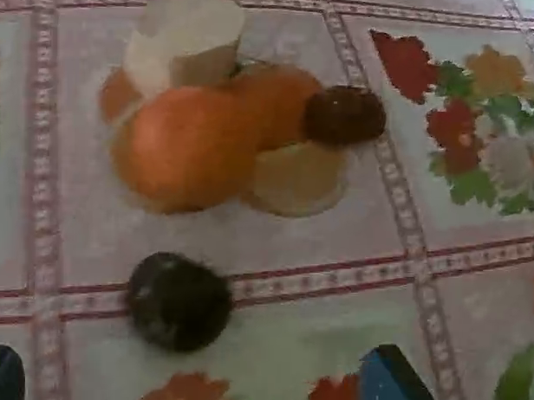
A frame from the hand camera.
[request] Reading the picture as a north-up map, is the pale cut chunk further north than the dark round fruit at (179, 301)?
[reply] yes
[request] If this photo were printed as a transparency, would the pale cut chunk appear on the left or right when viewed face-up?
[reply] left
